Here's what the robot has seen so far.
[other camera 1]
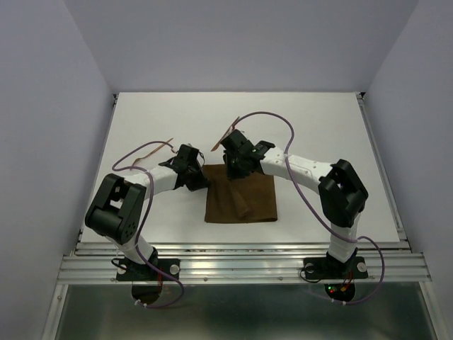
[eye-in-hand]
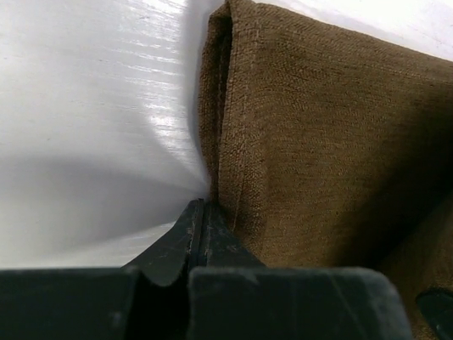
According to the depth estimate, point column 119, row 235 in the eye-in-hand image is 138 mm from the camera.
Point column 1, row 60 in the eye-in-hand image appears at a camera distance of 92 mm.
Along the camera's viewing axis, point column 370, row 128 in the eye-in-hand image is 155 mm out.
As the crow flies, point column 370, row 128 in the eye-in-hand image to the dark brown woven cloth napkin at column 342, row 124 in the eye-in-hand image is 17 mm.
